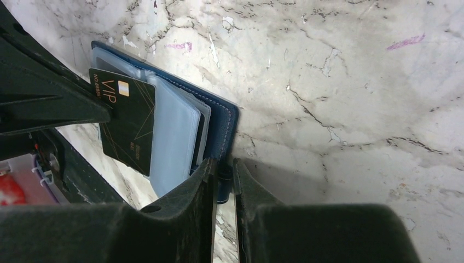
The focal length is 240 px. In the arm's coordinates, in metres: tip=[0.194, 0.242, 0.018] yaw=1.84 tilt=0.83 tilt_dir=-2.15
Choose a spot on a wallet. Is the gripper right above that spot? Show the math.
Wallet: at (195, 116)
Spot straight below the gripper: (228, 161)
Offset right in the image: about -0.014 m
Offset up in the image: about 0.030 m
Image right, in the arm's axes = (cos(yaw), sin(yaw)) = (cos(1.84), sin(1.84)) = (-0.266, 0.964)
Image up, in the arm's axes = (-sin(yaw), cos(yaw)) = (-0.964, -0.266)
Move = offset right * image right + offset up * image up = -0.014 * (-0.266, 0.964) + 0.030 * (-0.964, -0.266) = (-0.025, -0.021) m
Goal = tip + move = (0.194, 0.242) + (-0.025, -0.021) = (0.169, 0.221) m
Distance to move = sqrt((-0.025)^2 + (-0.021)^2) = 0.033 m
Lined up (within 0.02 m)? 0.033 >= 0.02, so no
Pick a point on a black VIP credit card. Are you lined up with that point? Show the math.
Black VIP credit card: at (125, 92)
Spot straight below the gripper: (228, 161)
Offset right in the image: about -0.085 m
Offset up in the image: about 0.040 m
Image right, in the arm's axes = (cos(yaw), sin(yaw)) = (cos(1.84), sin(1.84)) = (-0.266, 0.964)
Image up, in the arm's axes = (-sin(yaw), cos(yaw)) = (-0.964, -0.266)
Move = offset right * image right + offset up * image up = -0.085 * (-0.266, 0.964) + 0.040 * (-0.964, -0.266) = (-0.016, -0.093) m
Goal = tip + move = (0.194, 0.242) + (-0.016, -0.093) = (0.178, 0.149) m
Distance to move = sqrt((-0.016)^2 + (-0.093)^2) = 0.094 m
Lined up (within 0.02 m)? 0.094 >= 0.02, so no
